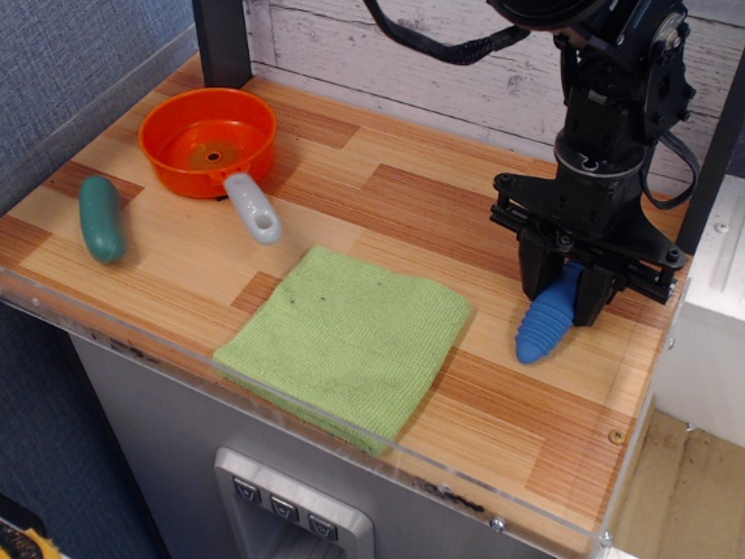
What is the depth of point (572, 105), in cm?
34.6
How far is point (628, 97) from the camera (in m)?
0.330
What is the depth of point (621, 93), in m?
0.332
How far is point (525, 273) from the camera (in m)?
0.429
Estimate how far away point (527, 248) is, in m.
0.414
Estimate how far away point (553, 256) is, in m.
0.430
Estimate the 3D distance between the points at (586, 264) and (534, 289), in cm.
3.7
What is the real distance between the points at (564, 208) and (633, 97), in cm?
7.1
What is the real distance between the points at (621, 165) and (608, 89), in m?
0.036
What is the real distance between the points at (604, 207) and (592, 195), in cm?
0.8
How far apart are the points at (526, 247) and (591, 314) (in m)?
0.048
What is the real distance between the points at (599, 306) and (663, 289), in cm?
3.4
